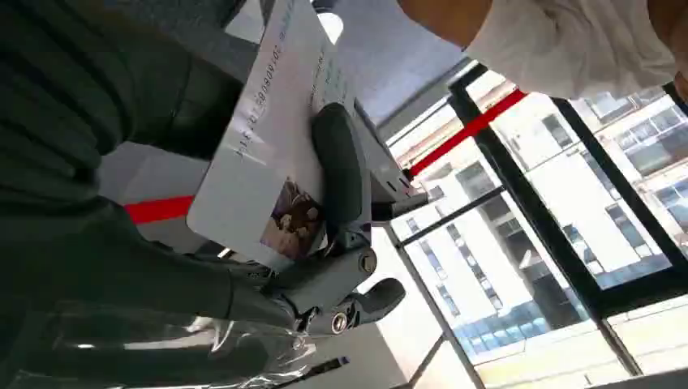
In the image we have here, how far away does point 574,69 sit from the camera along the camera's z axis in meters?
0.602

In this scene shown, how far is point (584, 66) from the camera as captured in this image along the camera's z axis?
59.8 cm

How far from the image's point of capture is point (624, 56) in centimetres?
57.9

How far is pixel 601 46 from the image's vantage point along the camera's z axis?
1.919 ft

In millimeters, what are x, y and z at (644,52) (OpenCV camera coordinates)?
(487, -235, 564)

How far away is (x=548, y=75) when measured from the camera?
0.617 meters

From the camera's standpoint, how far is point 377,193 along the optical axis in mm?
966

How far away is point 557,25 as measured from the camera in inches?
23.37

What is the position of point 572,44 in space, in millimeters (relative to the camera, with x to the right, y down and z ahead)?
(388, -261, 591)

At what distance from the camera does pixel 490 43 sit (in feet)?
1.979

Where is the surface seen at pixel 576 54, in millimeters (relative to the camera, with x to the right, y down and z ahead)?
(397, -244, 594)

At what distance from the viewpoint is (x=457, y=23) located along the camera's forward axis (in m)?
0.573
